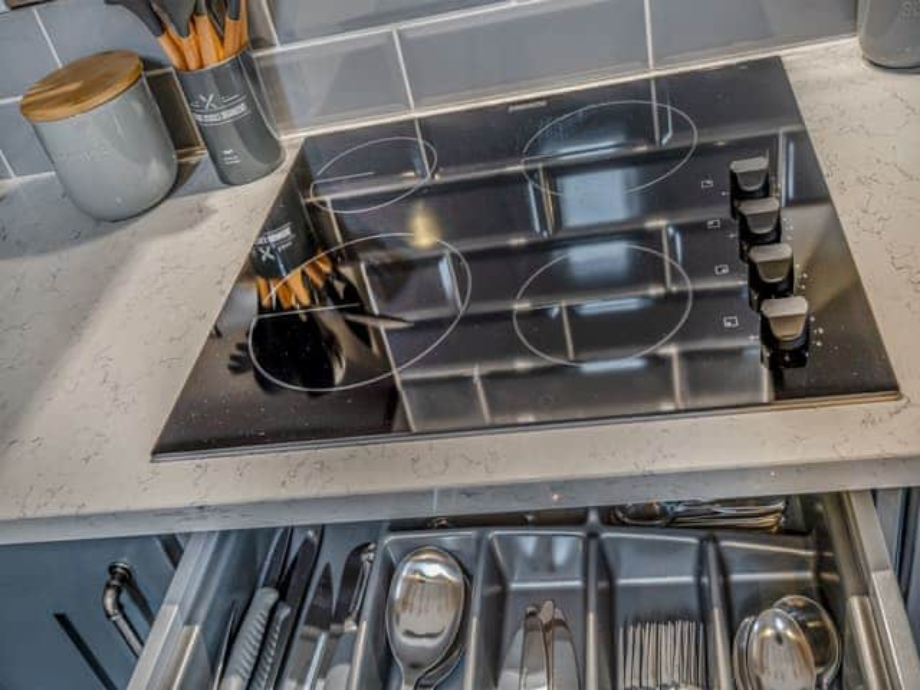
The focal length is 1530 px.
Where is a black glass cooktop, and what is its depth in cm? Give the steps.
Position in the image: (539, 272)
Opposite edges: (212, 335), (838, 220)
Size in the image = √((838 - 212)² + (335 - 220)²) = 636 px
True size ≈ 59.7 cm
Distance from the camera = focal length × true size / size in the image = 1530 × 59.7 / 636 = 143.6 cm
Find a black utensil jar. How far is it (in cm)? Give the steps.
Position in the image: (233, 118)
Opposite edges: (213, 65), (256, 178)
Size in the image = √((256 - 213)² + (178 - 65)²) = 121 px
True size ≈ 13.0 cm
Distance from the camera = focal length × true size / size in the image = 1530 × 13.0 / 121 = 164.4 cm
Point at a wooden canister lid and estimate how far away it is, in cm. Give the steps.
Position in the image: (81, 85)
Opposite edges: (22, 111), (140, 61)
Size in the image = √((140 - 22)² + (111 - 61)²) = 128 px
True size ≈ 13.7 cm
Distance from the camera = focal length × true size / size in the image = 1530 × 13.7 / 128 = 163.8 cm
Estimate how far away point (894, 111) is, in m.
1.535
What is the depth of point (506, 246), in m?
1.486
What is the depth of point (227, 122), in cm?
163.3
